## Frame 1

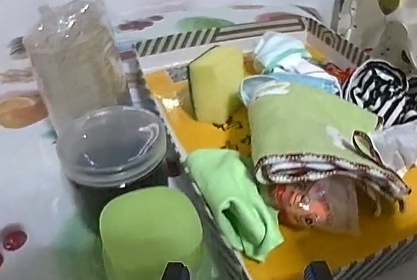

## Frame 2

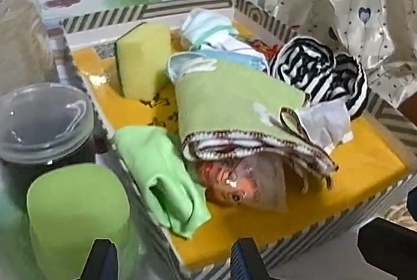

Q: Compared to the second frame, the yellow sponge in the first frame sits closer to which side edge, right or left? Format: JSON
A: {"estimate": "right"}
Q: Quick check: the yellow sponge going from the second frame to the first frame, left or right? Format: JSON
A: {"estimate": "right"}
